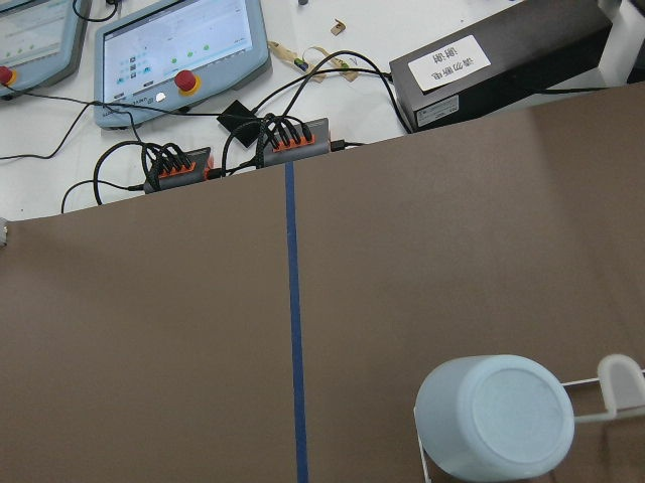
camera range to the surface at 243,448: 41.4 cm
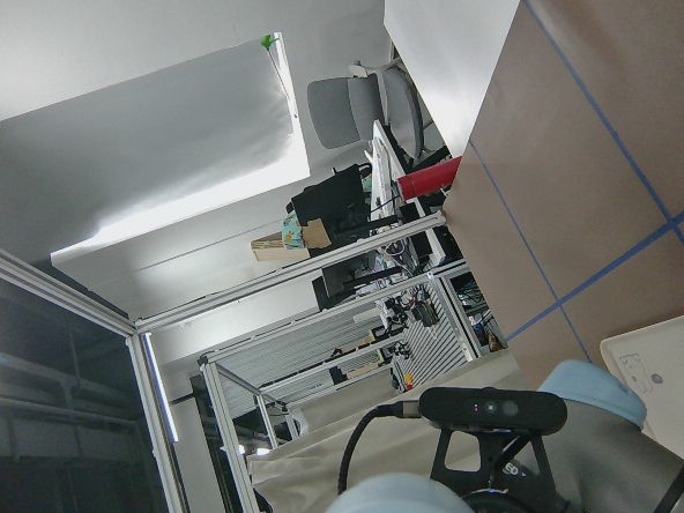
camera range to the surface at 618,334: 87.2 cm
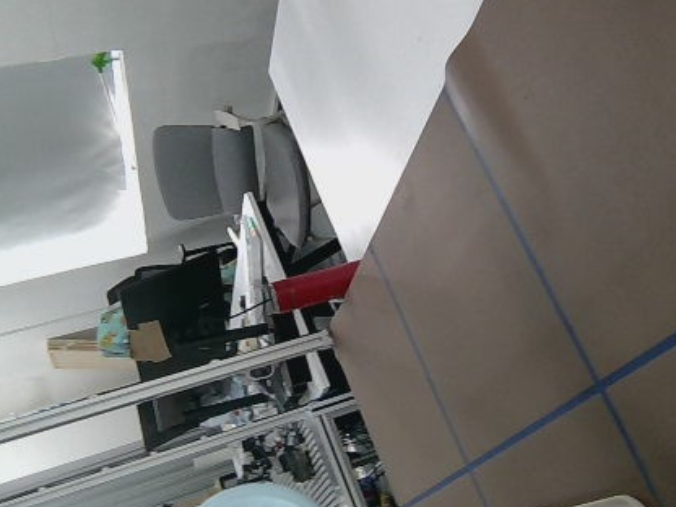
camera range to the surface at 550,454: 89.1 cm
